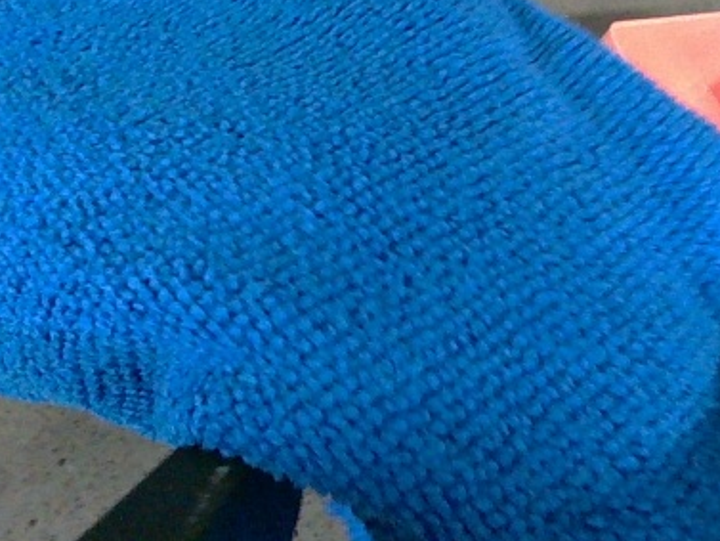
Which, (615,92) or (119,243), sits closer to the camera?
(119,243)

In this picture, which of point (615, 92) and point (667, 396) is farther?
point (615, 92)

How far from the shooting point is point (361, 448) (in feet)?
0.257

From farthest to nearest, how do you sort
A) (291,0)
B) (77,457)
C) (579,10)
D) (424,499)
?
(579,10), (77,457), (291,0), (424,499)

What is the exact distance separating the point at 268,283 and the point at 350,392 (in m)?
0.014

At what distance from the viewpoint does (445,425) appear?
0.079 metres

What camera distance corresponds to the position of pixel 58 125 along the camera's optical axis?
3.71 inches

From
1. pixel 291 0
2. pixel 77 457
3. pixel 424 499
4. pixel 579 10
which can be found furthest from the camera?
pixel 579 10

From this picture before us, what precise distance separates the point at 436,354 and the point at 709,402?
3.3 cm

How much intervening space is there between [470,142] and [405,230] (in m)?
0.016

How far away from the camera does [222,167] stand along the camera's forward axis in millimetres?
89

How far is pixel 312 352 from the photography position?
80 millimetres

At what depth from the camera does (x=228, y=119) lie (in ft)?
0.307

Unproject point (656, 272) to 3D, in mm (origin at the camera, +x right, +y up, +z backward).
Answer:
(37, 0, -91)

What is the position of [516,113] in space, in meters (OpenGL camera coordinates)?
(0.020, 0.020, -0.096)

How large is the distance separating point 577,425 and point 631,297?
0.018 metres

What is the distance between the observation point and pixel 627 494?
7.9cm

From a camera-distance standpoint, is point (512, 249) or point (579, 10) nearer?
point (512, 249)

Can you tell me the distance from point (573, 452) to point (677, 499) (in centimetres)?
1.3

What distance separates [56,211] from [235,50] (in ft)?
0.100

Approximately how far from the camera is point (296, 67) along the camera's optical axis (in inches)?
3.91

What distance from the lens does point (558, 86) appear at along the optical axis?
0.105m

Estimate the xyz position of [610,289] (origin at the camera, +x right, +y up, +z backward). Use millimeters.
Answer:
(29, -2, -87)
